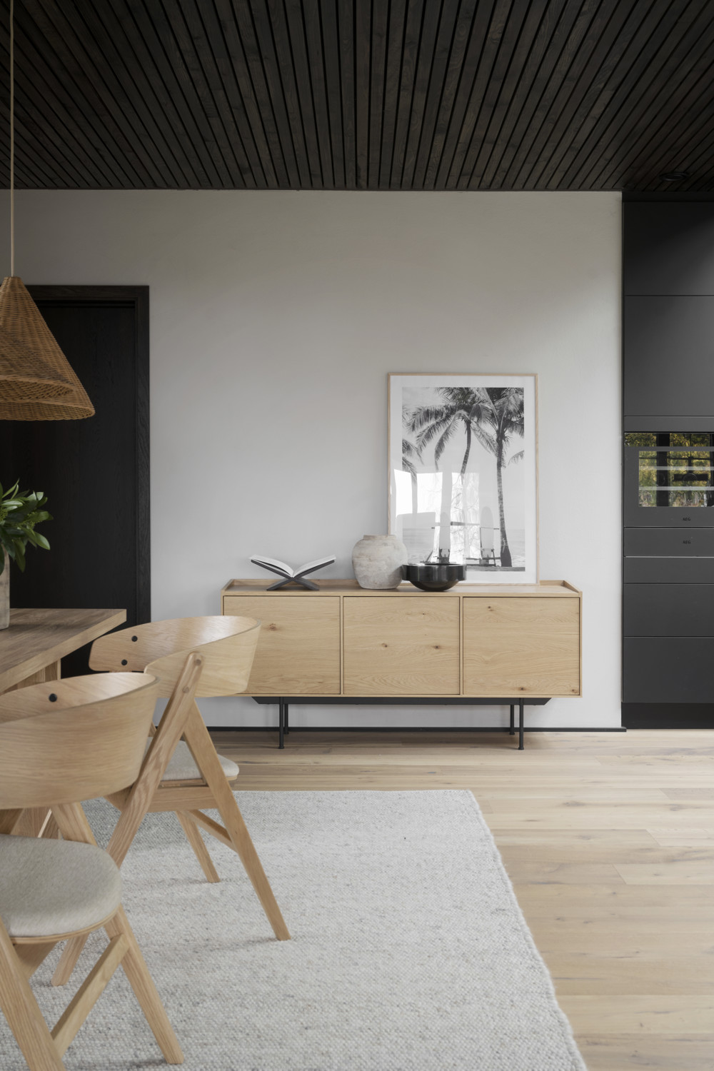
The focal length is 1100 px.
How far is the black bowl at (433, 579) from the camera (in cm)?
498.4
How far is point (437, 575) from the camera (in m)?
4.925
